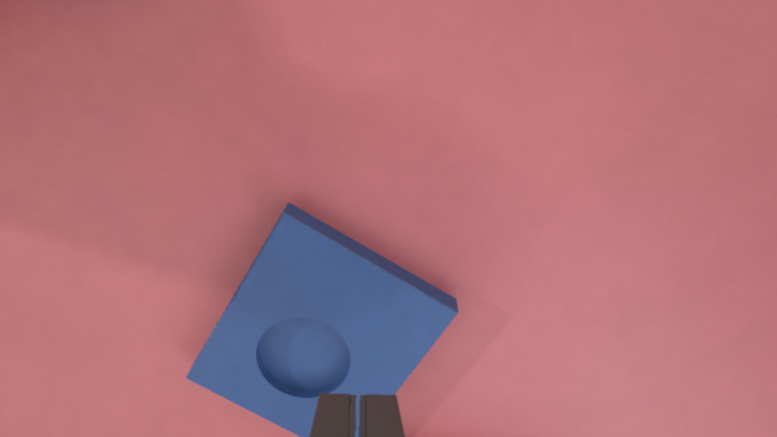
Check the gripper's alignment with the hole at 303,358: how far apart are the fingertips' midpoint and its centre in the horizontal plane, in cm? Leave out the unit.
3
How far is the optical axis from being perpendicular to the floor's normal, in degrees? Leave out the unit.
69
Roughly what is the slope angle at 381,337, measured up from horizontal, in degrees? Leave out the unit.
0
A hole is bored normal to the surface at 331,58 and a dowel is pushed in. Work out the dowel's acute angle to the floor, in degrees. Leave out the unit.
90
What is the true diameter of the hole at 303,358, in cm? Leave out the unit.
3
